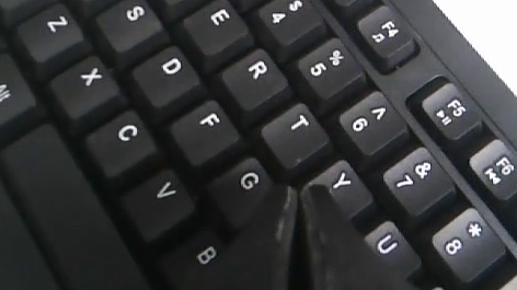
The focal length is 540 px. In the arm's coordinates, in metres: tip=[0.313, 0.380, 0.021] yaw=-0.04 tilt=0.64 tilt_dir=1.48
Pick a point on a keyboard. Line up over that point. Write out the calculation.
Keyboard: pixel (171, 70)
Where the gripper would land: (293, 255)
Error right in the image ≈ -0.033 m
Error up in the image ≈ 0.048 m
Image right, in the arm's axes = (cos(yaw), sin(yaw)) = (cos(-0.04), sin(-0.04)) = (0.999, -0.040)
Image up, in the arm's axes = (-sin(yaw), cos(yaw)) = (0.040, 0.999)
Move = error right × image right + error up × image up = -0.033 × (0.999, -0.040) + 0.048 × (0.040, 0.999) = (-0.031, 0.049) m
Goal = tip + move = (0.313, 0.380) + (-0.031, 0.049) = (0.282, 0.429) m
Distance to move = √((-0.031)² + 0.049²) = 0.058 m
Already lined up (within 0.02 m)? 0.058 ≥ 0.02, so no
